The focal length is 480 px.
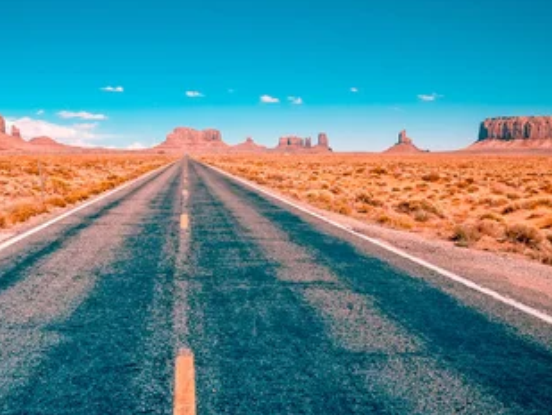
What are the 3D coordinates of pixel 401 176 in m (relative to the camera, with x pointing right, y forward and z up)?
(10.24, 43.64, 2.64)

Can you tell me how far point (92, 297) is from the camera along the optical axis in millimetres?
5176

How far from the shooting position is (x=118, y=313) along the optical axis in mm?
4664

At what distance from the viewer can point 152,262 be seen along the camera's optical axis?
23.3 ft

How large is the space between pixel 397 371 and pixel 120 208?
12.3 m

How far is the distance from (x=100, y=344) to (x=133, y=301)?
124cm

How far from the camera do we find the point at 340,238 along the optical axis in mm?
9982

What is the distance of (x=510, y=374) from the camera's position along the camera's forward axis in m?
3.90

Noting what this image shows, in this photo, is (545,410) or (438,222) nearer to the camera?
(545,410)

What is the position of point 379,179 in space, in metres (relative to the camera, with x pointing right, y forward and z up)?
(7.69, 39.41, 2.13)

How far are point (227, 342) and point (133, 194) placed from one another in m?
17.3

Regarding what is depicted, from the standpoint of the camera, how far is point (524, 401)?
137 inches

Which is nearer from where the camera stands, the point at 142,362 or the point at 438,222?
the point at 142,362

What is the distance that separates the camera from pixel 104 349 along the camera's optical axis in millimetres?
3772

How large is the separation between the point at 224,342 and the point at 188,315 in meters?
0.77

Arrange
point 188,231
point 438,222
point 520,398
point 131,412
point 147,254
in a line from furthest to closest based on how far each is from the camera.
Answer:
point 438,222 → point 188,231 → point 147,254 → point 520,398 → point 131,412

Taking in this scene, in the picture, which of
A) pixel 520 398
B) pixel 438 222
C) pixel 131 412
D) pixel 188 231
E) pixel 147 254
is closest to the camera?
pixel 131 412

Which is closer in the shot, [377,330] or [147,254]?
[377,330]

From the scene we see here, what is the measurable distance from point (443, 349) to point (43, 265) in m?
5.31

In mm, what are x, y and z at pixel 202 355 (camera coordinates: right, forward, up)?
(-588, 3780, -1168)

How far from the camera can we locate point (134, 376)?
335 centimetres

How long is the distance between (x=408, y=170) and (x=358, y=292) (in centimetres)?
4951

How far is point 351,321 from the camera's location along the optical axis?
488 cm
